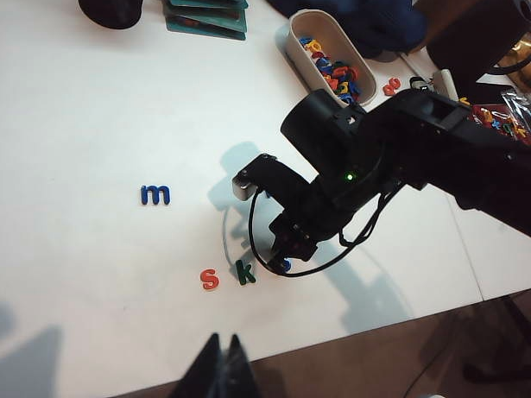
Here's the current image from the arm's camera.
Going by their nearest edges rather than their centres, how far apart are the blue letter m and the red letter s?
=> 0.095 metres
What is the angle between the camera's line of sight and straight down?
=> 33 degrees
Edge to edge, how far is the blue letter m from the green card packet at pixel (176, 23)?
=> 0.257 metres
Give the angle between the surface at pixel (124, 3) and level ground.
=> 60 degrees
